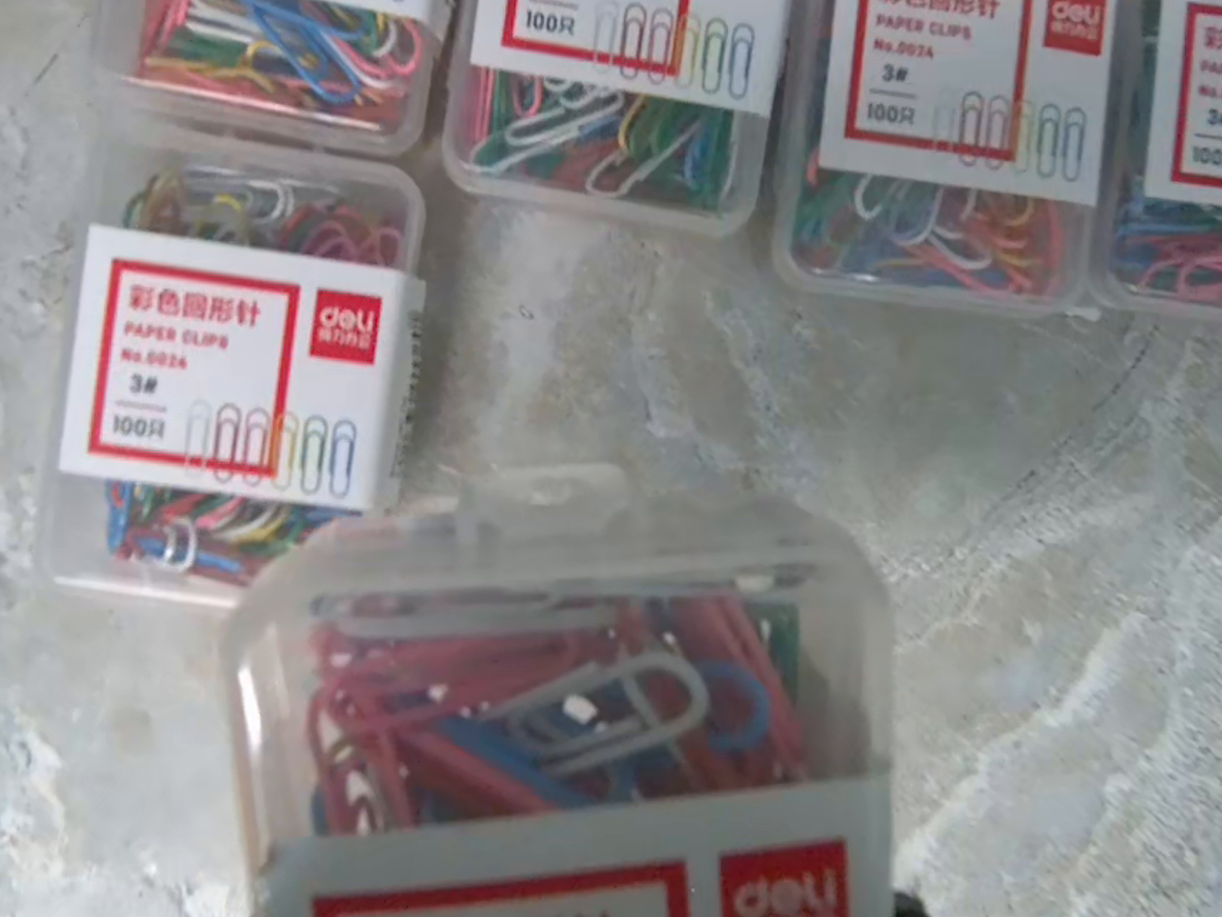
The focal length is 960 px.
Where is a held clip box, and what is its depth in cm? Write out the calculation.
Pixel: (574, 892)
Opposite edges: (253, 870), (891, 870)
Size in pixels = 891 − 253 = 638 px
Physical size ≈ 4.9 cm
Distance from the camera = focal length × physical size ÷ size in pixels = 960 × 4.9 ÷ 638 = 7.4 cm
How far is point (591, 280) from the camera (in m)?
0.18
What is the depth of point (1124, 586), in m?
0.19
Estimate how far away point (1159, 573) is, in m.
0.19
